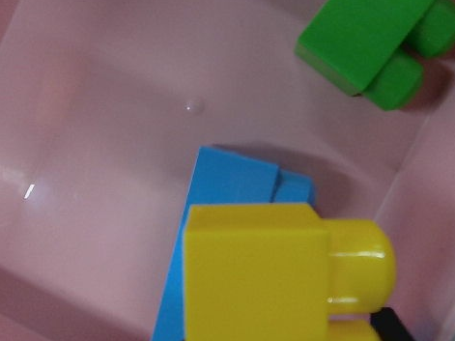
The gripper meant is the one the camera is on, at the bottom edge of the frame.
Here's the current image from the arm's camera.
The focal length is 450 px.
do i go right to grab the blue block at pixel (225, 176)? No.
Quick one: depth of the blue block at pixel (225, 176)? Around 0.203 m.
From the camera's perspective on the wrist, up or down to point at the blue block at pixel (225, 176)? It has to go up to point at the blue block at pixel (225, 176).
